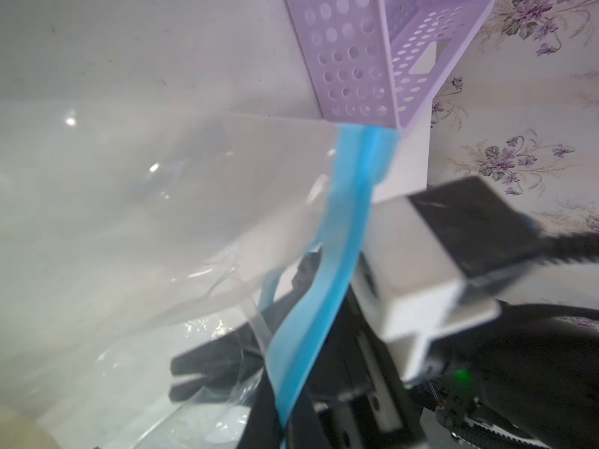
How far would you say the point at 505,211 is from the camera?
2.98 inches

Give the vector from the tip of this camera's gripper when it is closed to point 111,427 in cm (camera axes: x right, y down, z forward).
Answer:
(-13.3, 9.1, 8.2)

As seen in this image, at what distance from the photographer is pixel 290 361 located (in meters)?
0.08

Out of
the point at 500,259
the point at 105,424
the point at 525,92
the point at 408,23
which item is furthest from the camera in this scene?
the point at 525,92

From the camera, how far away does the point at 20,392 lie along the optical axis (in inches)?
5.28

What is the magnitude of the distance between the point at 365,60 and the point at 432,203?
6.14 inches

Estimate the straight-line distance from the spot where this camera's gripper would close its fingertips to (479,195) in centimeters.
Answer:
8.4

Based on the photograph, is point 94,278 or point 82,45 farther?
point 94,278

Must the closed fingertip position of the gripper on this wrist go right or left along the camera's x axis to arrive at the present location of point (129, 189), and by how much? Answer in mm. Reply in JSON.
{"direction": "left", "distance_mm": 100}

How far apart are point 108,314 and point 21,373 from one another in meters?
0.05

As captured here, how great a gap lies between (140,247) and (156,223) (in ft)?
0.06

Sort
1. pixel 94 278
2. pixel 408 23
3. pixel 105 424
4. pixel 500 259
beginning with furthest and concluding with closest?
1. pixel 408 23
2. pixel 105 424
3. pixel 94 278
4. pixel 500 259

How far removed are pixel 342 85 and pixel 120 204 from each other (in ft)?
0.63

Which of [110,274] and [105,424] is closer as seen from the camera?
[110,274]

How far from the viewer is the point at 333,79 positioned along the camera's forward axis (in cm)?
22.1

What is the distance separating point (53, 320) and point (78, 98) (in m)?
0.12

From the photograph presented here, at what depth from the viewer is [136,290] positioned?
167 millimetres

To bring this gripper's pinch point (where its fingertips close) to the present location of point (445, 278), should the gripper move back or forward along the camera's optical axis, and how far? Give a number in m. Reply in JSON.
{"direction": "back", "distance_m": 0.029}

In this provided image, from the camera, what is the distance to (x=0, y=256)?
0.12 m

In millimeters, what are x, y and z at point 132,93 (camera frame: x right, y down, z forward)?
(-97, -71, 139)

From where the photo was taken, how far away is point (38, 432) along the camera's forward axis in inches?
5.70

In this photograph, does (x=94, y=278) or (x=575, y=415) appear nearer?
(x=575, y=415)

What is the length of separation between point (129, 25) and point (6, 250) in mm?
127

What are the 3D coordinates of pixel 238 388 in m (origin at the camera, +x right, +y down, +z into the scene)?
(-0.033, 0.081, 0.133)

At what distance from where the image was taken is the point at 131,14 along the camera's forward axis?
0.13 metres

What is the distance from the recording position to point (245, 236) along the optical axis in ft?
0.74

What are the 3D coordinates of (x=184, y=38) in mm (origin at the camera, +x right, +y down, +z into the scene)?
(-73, -109, 152)
